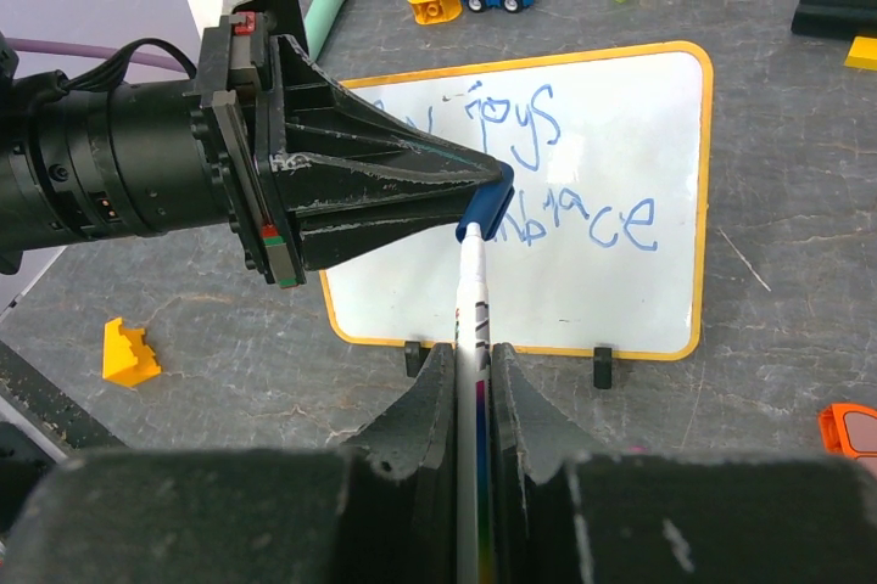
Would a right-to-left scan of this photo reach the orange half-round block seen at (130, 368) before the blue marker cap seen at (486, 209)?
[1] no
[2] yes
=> 1
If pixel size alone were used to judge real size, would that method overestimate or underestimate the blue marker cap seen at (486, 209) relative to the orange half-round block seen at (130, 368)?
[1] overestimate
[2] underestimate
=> 1
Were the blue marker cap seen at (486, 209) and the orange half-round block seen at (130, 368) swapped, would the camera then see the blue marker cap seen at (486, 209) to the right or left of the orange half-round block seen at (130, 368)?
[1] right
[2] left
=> 2
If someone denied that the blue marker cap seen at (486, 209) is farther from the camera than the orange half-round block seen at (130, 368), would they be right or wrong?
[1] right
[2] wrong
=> 1
